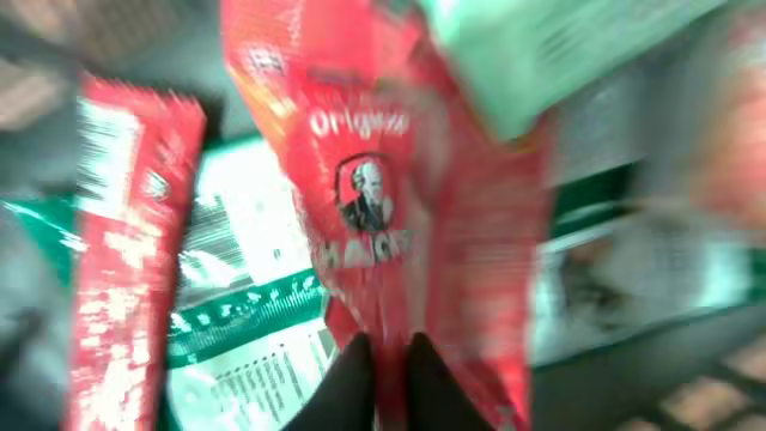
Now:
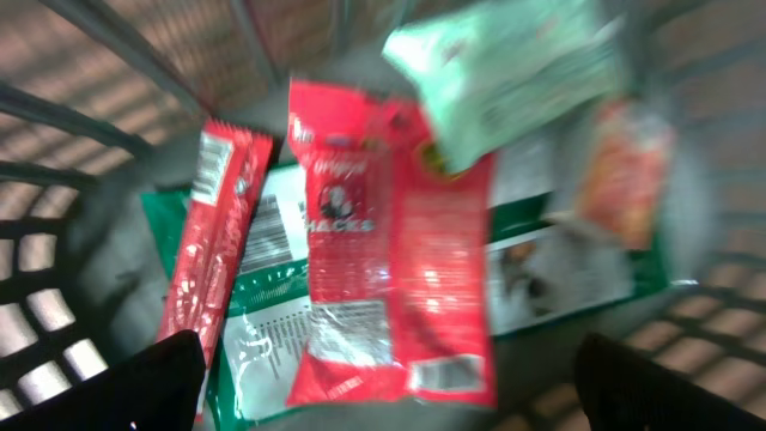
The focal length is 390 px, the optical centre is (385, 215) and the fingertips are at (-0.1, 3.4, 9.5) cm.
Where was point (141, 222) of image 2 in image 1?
[22, 240]
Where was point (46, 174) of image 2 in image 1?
out of view
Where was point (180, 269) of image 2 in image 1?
[81, 315]
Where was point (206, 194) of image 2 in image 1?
[102, 202]
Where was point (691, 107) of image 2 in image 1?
out of view
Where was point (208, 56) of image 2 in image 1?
out of view
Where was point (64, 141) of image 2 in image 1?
out of view
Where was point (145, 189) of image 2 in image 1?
[18, 192]
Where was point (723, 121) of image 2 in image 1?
out of view
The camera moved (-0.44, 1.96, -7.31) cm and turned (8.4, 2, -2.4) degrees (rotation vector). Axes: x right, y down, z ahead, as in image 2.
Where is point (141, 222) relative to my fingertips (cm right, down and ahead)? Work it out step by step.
In image 1: (22, 240)
Lens distortion: small
Corrected for the turn = (22, 240) rotated by (-8.4, -2, 2.4) degrees = (-13, 284)
Parallax in x = -13 - 141 = -154 px
Pixels from centre = -13 - 385 = -398 px
Depth = (focal length · move right - pixels from centre · move ahead) / parallax = (390 · (-0.44) - (-398) · (-7.31)) / (-154) = (-171.6 - 2909.38) / (-154) = -3080.98 / (-154) = 20.0 cm
Right of the camera ≈ -12.7 cm
Down from the camera ≈ 0.3 cm
Offset = (right, down, depth) - fingertips = (-12.7, 0.3, 20.0) - (-0.1, 3.4, 9.5) = (-12.6, -3.1, 10.5) cm
Between the fingers? no
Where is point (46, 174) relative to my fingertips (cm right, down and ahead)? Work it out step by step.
In image 1: out of view, so can't triangulate
Estimated depth ≈ 16.1 cm
Right of the camera ≈ -14.2 cm
Down from the camera ≈ -1.7 cm
Offset = (right, down, depth) - fingertips = (-14.2, -1.7, 16.1) - (-0.1, 3.4, 9.5) = (-14.1, -5.1, 6.6) cm
Between the fingers? no
